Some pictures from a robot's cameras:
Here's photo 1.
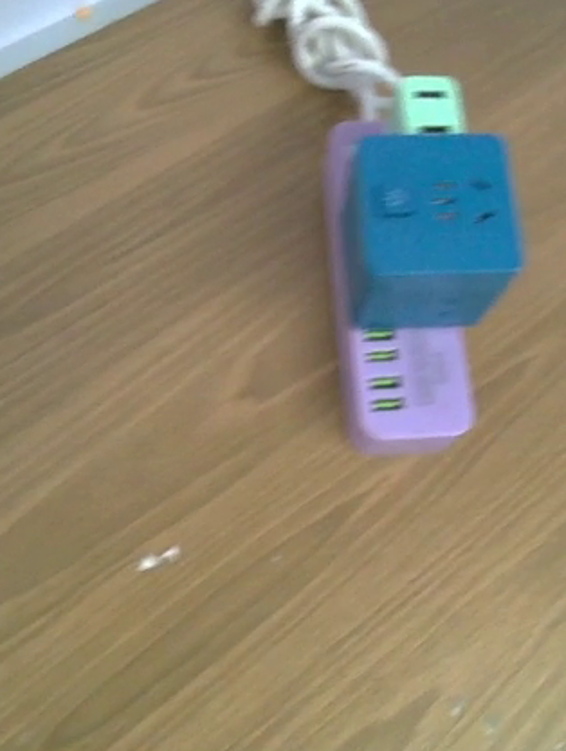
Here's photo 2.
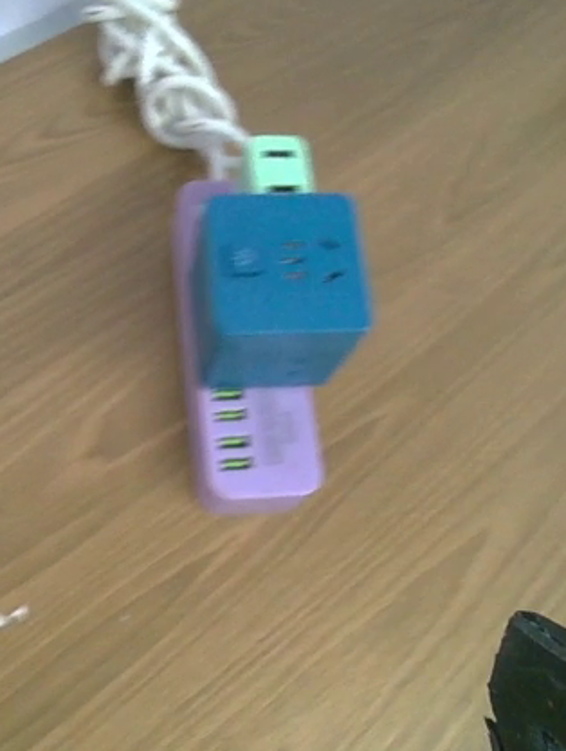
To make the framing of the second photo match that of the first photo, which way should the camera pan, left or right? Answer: left
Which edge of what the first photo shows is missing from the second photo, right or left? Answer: left
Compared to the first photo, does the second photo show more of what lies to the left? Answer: no
